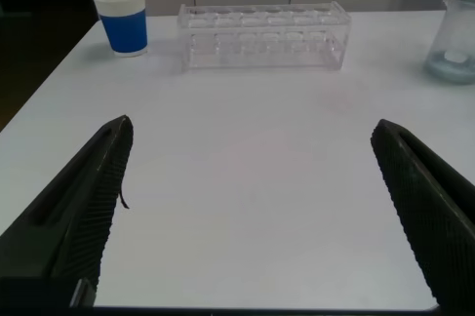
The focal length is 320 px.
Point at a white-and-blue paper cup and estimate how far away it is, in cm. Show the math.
Position in the image: (121, 12)
Edges: (104, 25), (145, 22)
Apparent size = √((145 − 104)² + (25 − 22)²) = 41 px
Real size ≈ 6.3 cm
Depth = focal length × real size ÷ apparent size = 320 × 6.3 ÷ 41 = 49.2 cm
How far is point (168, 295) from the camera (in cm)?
22.3
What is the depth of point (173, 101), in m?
0.407
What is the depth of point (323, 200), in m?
0.282
